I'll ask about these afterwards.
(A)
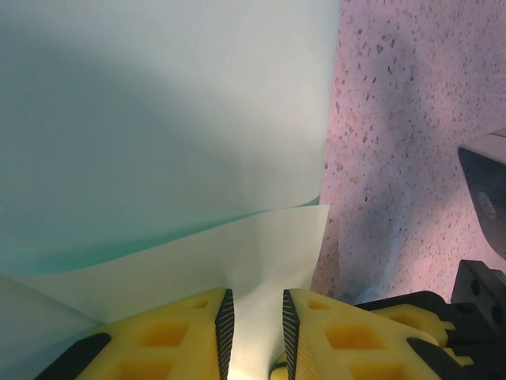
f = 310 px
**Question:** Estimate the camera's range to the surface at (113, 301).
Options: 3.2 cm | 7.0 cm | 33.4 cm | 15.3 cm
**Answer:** 7.0 cm

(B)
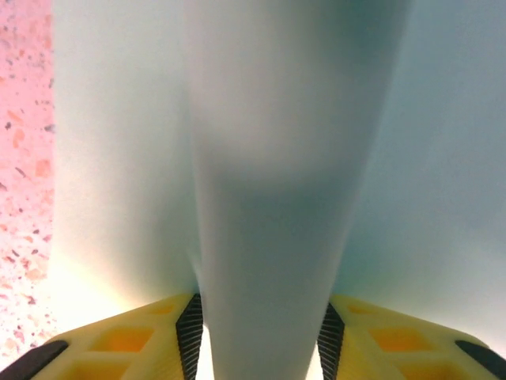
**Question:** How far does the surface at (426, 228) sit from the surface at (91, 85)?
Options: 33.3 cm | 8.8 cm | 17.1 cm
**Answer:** 8.8 cm

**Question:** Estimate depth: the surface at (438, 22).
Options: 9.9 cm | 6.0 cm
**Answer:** 6.0 cm

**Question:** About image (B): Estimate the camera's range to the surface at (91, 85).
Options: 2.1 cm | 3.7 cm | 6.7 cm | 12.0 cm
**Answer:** 6.7 cm

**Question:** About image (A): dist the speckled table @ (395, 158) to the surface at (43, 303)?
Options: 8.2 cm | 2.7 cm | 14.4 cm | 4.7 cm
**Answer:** 14.4 cm

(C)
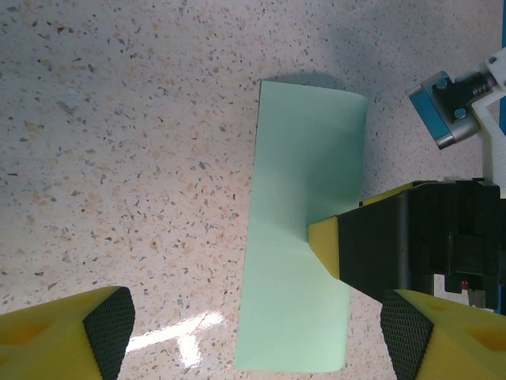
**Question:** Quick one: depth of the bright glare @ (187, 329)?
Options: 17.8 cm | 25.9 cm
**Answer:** 17.8 cm

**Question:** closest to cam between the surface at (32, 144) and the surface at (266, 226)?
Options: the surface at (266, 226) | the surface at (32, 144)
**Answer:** the surface at (32, 144)

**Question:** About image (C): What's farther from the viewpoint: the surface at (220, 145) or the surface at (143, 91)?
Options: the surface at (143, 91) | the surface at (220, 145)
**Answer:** the surface at (220, 145)

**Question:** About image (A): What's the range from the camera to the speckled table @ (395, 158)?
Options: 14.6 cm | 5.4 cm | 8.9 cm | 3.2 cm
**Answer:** 14.6 cm

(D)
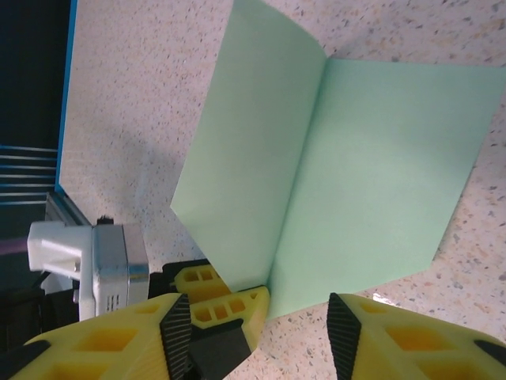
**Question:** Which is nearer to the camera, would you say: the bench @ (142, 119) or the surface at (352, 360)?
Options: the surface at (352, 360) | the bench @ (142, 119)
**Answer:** the surface at (352, 360)

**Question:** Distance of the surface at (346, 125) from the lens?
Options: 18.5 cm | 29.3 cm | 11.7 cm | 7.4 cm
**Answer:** 18.5 cm

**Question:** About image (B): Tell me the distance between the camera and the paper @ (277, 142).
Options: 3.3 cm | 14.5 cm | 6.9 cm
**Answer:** 6.9 cm

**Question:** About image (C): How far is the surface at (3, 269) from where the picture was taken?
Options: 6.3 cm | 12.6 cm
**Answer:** 12.6 cm

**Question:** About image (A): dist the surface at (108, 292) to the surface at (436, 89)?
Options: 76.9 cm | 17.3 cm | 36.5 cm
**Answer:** 17.3 cm

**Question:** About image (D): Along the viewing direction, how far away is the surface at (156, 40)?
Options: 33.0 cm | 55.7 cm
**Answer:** 33.0 cm

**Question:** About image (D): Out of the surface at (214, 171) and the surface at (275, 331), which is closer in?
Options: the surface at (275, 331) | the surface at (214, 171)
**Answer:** the surface at (214, 171)

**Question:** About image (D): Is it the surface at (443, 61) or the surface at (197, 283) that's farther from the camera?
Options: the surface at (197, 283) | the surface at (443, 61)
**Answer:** the surface at (197, 283)

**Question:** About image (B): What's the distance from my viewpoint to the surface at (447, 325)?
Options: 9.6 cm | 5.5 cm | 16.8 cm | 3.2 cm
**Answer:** 9.6 cm

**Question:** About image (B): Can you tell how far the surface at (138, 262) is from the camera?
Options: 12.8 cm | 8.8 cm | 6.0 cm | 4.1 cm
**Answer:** 8.8 cm

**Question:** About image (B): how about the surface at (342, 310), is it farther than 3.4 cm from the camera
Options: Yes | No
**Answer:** Yes

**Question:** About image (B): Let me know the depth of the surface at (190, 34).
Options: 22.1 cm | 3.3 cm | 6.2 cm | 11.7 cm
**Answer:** 6.2 cm

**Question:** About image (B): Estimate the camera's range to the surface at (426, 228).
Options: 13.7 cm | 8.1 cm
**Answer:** 8.1 cm

